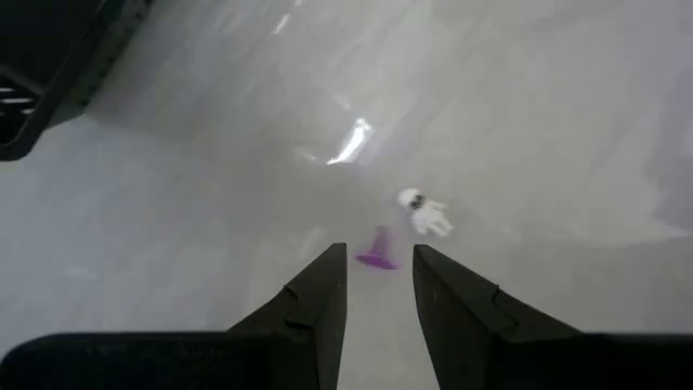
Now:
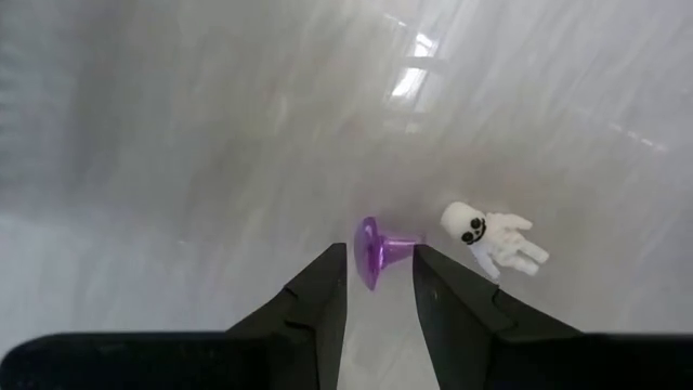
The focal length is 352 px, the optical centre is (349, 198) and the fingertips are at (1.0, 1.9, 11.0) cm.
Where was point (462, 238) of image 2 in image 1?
[410, 205]
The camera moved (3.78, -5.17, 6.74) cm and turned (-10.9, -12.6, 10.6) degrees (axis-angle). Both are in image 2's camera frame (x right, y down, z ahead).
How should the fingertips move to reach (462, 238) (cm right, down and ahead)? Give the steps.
Same point in image 1: (410, 205)
Lens distortion: small
Without the rotation = (410, 205) rotated by (10.9, 12.6, -10.6) degrees = (490, 116)
Shift in y = 116 - 238 = -122 px
Pixels from centre = 116 - 198 = -82 px
Depth = (focal length * move down - pixels from centre * move ahead) / shift = (352 * (-5.17) - (-82) * 6.74) / (-122) = (-1819.84 - (-552.68)) / (-122) = -1267.16 / (-122) = 10.4 cm
Right of the camera = (x - centre x) * depth / focal length = (462 - 349) * 10.4 / 352 = 3.3 cm
Down from the camera = (y - centre y) * depth / focal length = (238 - 198) * 10.4 / 352 = 1.2 cm
From the fingertips = (right, down, depth) - fingertips = (3.3, 1.2, 10.4) - (1.0, 1.9, 11.0) = (2.3, -0.7, -0.6) cm
Between the fingers? maybe
